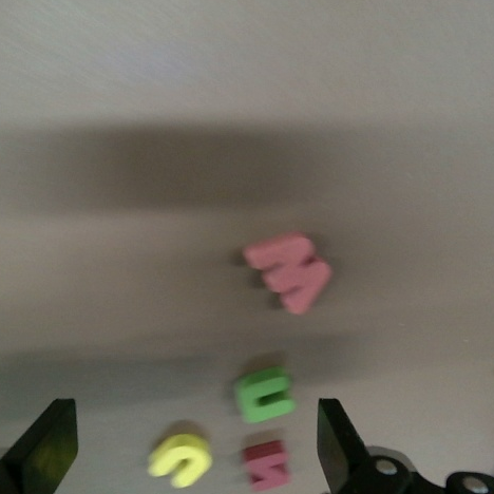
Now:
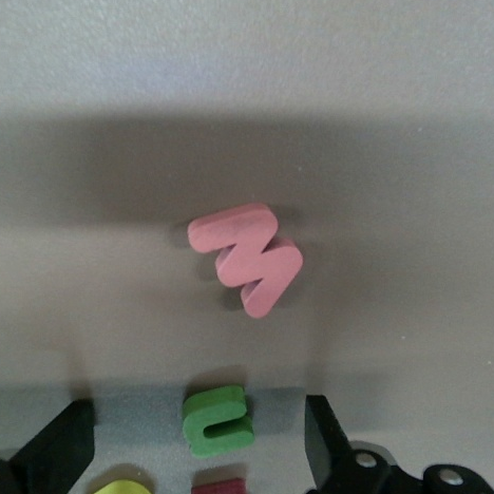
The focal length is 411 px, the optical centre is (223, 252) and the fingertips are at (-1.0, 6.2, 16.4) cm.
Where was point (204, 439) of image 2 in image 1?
[253, 407]
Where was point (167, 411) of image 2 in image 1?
[223, 383]
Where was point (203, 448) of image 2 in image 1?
[253, 414]
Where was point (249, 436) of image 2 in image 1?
[289, 404]
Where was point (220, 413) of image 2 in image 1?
[265, 389]
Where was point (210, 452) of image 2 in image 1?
[259, 417]
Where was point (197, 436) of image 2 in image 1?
[249, 405]
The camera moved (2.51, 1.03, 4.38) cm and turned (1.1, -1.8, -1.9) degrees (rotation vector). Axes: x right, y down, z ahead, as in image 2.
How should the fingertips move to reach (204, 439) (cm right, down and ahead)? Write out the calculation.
In image 1: (253, 407)
Lens distortion: small
Without the rotation = (253, 407) rotated by (-1.1, 1.8, 1.9) degrees = (261, 418)
Disparity in x = 261 - 204 = 57 px
Pixels from centre = 261 - 223 = 38 px
Depth = (focal length · move right - pixels from centre · move ahead) / disparity = (411 · 2.51 - 38 · 4.38) / 57 = (1031.61 - 166.44) / 57 = 865.17 / 57 = 15.2 cm
Right of the camera = (x - centre x) · depth / focal length = (204 - 223) · 15.2 / 411 = -0.7 cm
Down from the camera = (y - centre y) · depth / focal length = (439 - 252) · 15.2 / 411 = 6.9 cm
Offset = (right, down, depth) - fingertips = (-0.7, 6.9, 15.2) - (-1.0, 6.2, 16.4) = (0.3, 0.7, -1.2) cm
Would the fingertips close on that exact spot? yes
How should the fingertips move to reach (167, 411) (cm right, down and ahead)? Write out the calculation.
In image 1: (223, 383)
Lens distortion: small
Without the rotation = (223, 383) rotated by (-1.1, 1.8, 1.9) degrees = (231, 392)
Disparity in x = 231 - 167 = 64 px
Pixels from centre = 231 - 223 = 8 px
Depth = (focal length · move right - pixels from centre · move ahead) / disparity = (411 · 2.51 - 8 · 4.38) / 64 = (1031.61 - 35.04) / 64 = 996.57 / 64 = 15.6 cm
Right of the camera = (x - centre x) · depth / focal length = (167 - 223) · 15.6 / 411 = -2.1 cm
Down from the camera = (y - centre y) · depth / focal length = (411 - 252) · 15.6 / 411 = 6.0 cm
Offset = (right, down, depth) - fingertips = (-2.1, 6.0, 15.6) - (-1.0, 6.2, 16.4) = (-1.1, -0.2, -0.8) cm
Would the fingertips close on that exact spot? yes
